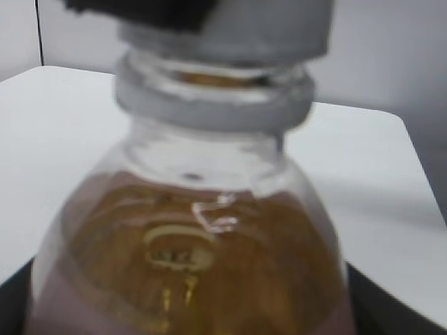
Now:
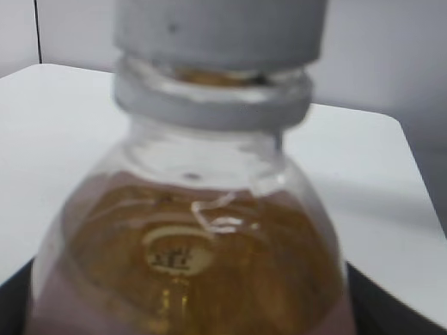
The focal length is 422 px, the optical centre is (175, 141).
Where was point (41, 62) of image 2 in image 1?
[43, 64]
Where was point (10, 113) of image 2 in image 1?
[12, 116]
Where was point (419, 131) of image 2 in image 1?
[422, 129]
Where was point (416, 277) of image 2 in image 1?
[418, 275]
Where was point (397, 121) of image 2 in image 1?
[401, 119]
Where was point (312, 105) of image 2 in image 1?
[314, 103]
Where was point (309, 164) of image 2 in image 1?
[311, 163]
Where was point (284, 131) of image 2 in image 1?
[286, 132]
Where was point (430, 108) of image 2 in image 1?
[433, 106]
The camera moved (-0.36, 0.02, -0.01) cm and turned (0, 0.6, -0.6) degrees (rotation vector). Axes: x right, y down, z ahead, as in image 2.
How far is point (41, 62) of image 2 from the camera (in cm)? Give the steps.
In image 1: (43, 64)
Lens distortion: small
With the camera's turn undone = (43, 64) rotated by (0, -0.6, 0.6) degrees = (39, 62)
Disparity in x = 39 − 41 = -2 px, too small to triangulate
Depth ≈ 69.1 cm
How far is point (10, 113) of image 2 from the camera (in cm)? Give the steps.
In image 1: (12, 116)
Lens distortion: small
With the camera's turn undone = (12, 116) rotated by (0, -0.6, 0.6) degrees = (7, 114)
Disparity in x = 7 − 10 = -3 px, too small to triangulate
Depth ≈ 49.9 cm
